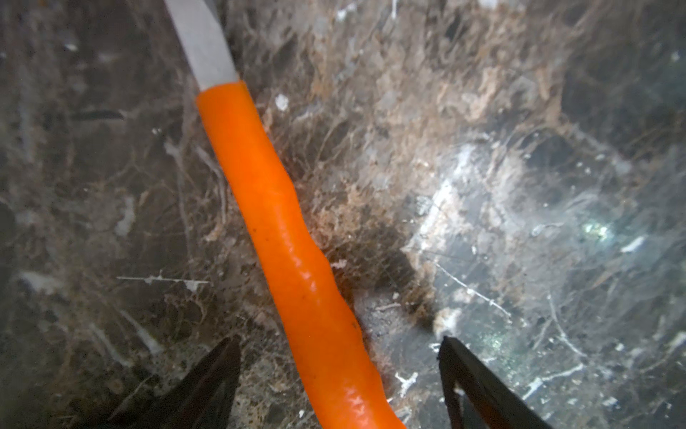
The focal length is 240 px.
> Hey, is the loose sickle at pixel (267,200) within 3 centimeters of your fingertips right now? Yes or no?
no
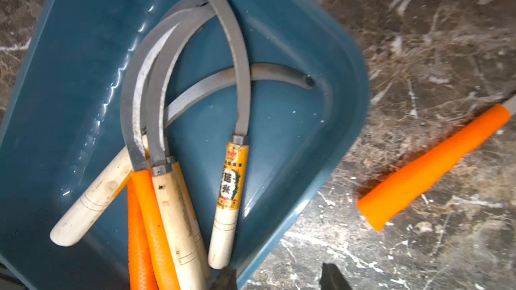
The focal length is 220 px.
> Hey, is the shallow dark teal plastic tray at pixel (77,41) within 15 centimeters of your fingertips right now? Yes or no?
no
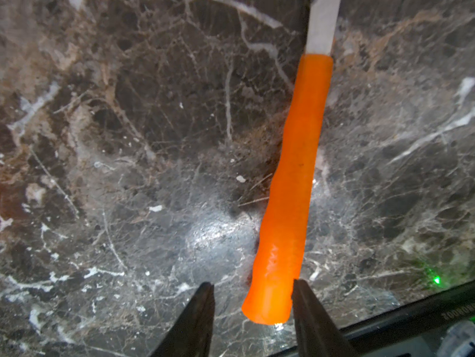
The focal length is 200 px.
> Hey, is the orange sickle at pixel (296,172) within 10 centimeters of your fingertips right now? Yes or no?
yes
